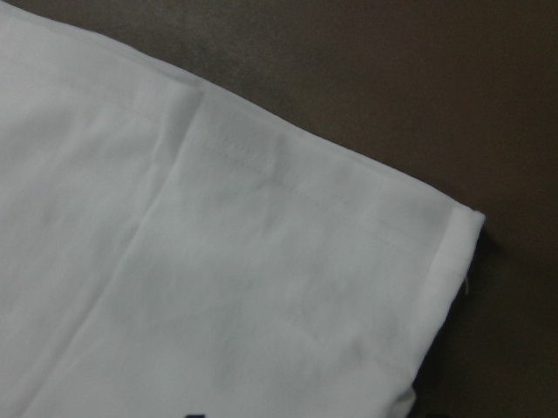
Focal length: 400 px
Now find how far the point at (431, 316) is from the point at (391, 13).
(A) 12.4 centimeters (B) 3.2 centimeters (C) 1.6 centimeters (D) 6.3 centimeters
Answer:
(A)
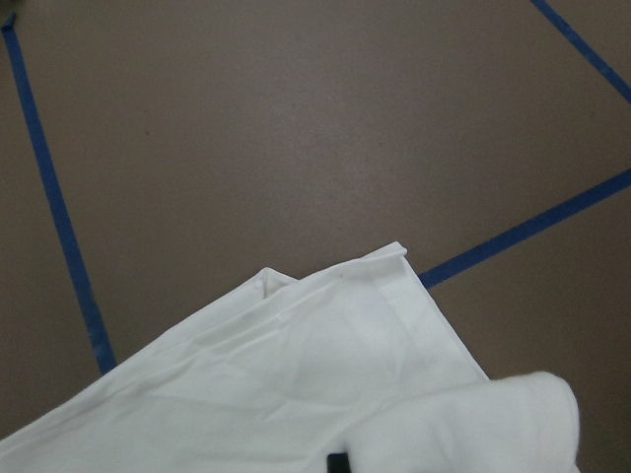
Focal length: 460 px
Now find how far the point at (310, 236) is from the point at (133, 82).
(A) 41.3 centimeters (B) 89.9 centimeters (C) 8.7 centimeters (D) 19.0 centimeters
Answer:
(D)
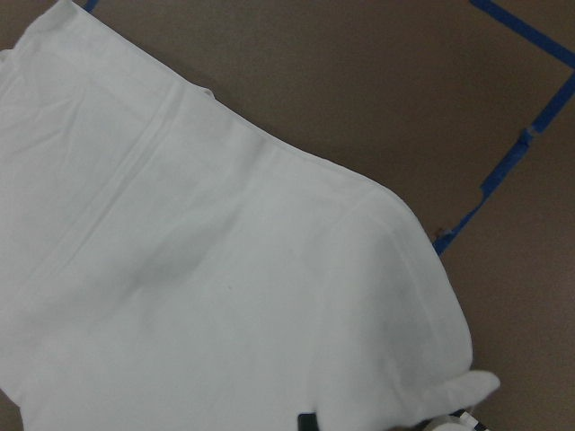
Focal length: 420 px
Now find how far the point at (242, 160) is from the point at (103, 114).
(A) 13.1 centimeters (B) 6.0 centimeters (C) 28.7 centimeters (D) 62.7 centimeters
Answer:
(A)
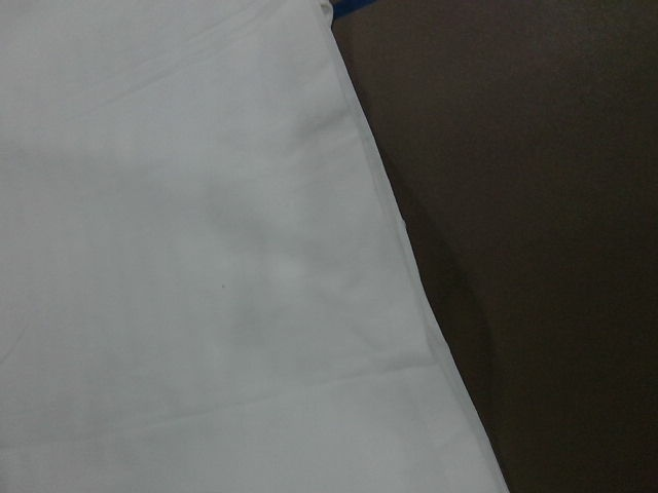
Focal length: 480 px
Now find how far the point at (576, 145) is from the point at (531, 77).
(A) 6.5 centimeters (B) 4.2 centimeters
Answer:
(B)
